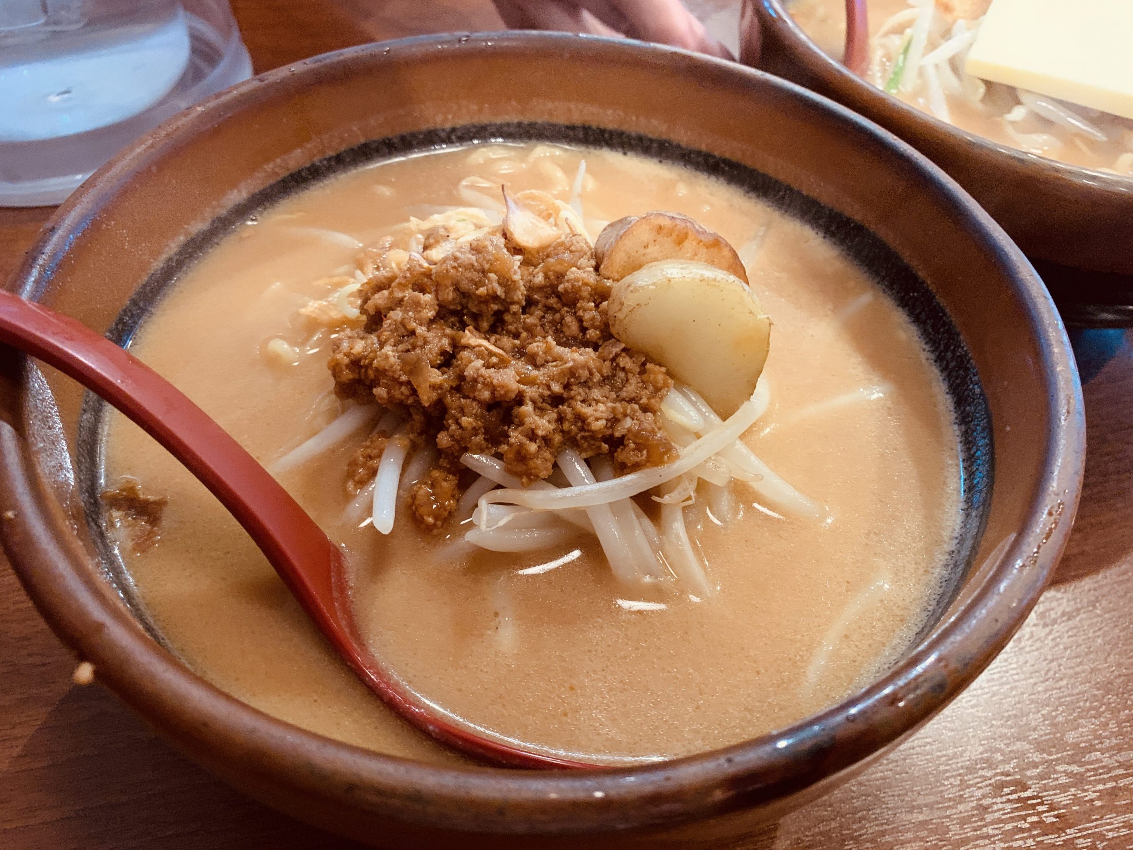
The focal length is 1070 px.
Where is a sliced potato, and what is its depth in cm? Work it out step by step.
Pixel: (695, 328)
Opposite edges: (624, 276), (758, 374)
Size in pixels = √((758 − 624)² + (374 − 276)²) = 166 px
Physical size ≈ 3.5 cm
Depth = focal length × physical size ÷ size in pixels = 1070 × 3.5 ÷ 166 = 22.6 cm
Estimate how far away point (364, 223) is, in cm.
29.9
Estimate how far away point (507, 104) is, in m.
0.315
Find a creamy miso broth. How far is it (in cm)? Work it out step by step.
Pixel: (554, 593)
Opposite edges: (105, 450), (955, 531)
Size in pixels = √((955 − 105)² + (531 − 450)²) = 854 px
Physical size ≈ 18.1 cm
Depth = focal length × physical size ÷ size in pixels = 1070 × 18.1 ÷ 854 = 22.7 cm
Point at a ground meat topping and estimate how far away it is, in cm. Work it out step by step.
Pixel: (496, 361)
Opposite edges: (347, 330), (660, 401)
Size in pixels = √((660 − 347)² + (401 − 330)²) = 321 px
Physical size ≈ 6.9 cm
Depth = focal length × physical size ÷ size in pixels = 1070 × 6.9 ÷ 321 = 23.0 cm
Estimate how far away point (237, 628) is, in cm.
20.8
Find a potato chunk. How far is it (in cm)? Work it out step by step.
Pixel: (662, 245)
Opposite edges: (595, 241), (734, 249)
Size in pixels = √((734 − 595)² + (249 − 241)²) = 139 px
Physical size ≈ 3.1 cm
Depth = focal length × physical size ÷ size in pixels = 1070 × 3.1 ÷ 139 = 23.9 cm
